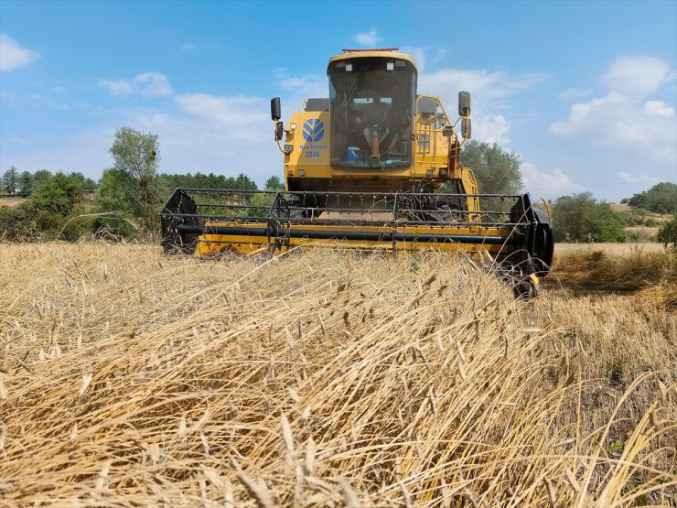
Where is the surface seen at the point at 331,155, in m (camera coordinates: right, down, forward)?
(-0.10, -1.38, 6.32)

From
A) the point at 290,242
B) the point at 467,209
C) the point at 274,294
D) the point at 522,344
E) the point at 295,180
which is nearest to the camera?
the point at 522,344

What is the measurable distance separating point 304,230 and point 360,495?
389 cm

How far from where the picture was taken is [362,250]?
4359 mm

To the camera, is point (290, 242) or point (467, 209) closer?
point (290, 242)

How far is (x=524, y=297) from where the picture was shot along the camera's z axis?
13.8 feet

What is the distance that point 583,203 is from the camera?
1978 cm

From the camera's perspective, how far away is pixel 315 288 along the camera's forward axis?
2.50 meters

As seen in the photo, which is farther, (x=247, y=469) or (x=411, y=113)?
(x=411, y=113)

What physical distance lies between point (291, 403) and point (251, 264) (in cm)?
229

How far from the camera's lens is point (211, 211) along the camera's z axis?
9.52 metres

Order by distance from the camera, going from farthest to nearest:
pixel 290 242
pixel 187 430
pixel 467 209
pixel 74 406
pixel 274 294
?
pixel 467 209 → pixel 290 242 → pixel 274 294 → pixel 74 406 → pixel 187 430

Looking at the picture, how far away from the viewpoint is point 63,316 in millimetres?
2107

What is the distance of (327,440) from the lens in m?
1.23

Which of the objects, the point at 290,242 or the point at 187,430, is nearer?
the point at 187,430

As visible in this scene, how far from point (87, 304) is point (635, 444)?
2.38 metres

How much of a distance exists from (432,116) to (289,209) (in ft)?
8.27

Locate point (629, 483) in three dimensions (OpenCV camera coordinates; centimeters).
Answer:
(100, 79, 156)

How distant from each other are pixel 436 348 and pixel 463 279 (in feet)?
4.24

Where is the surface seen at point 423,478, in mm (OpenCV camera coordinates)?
(205, 543, 1098)

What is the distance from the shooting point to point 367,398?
133cm

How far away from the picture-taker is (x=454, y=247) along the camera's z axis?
14.5 ft

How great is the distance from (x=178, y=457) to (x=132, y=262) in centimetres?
317
